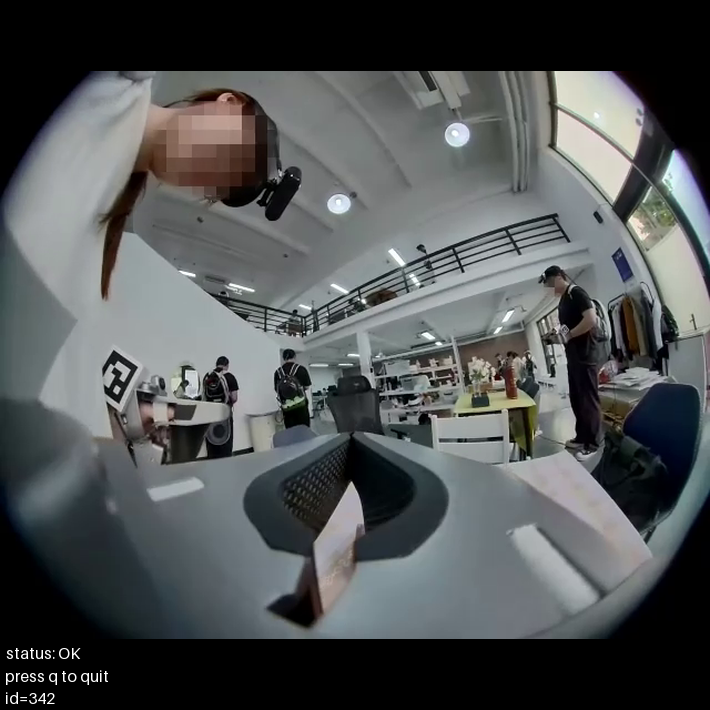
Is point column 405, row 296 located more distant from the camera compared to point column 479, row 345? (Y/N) N
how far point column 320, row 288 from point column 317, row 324 7 ft
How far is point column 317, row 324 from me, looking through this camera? 19 ft
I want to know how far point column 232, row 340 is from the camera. 8 ft
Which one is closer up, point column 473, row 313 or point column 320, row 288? point column 473, row 313
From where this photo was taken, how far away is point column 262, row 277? 21 ft
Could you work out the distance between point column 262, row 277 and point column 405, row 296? 20 ft
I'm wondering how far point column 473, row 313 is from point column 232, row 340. 19 ft
